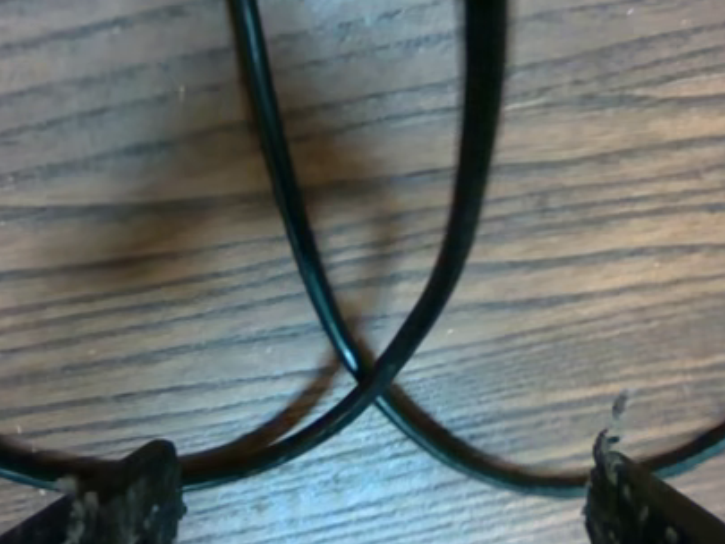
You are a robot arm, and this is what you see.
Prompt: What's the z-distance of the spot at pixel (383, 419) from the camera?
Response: 138 mm.

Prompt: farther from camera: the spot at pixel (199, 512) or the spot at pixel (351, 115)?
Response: The spot at pixel (199, 512).

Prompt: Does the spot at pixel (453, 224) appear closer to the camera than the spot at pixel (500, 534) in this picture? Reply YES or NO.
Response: YES.

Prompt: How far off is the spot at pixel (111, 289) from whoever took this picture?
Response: 122 mm.

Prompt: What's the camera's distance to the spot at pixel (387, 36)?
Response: 114 mm.

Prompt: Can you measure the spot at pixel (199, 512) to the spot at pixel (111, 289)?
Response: 58 mm.

